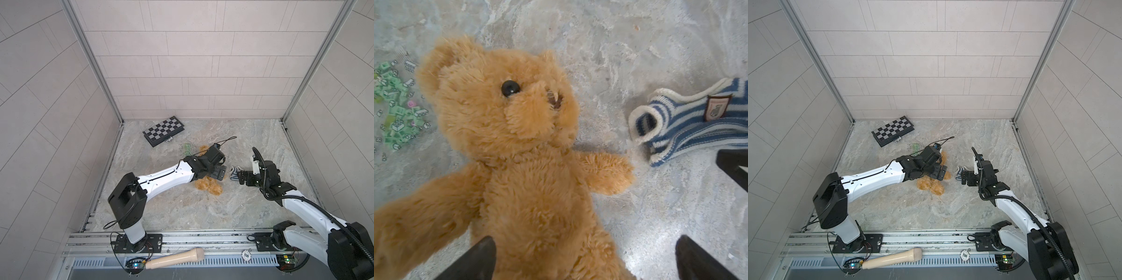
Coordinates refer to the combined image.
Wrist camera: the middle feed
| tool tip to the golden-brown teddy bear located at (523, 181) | 0.07 m. |
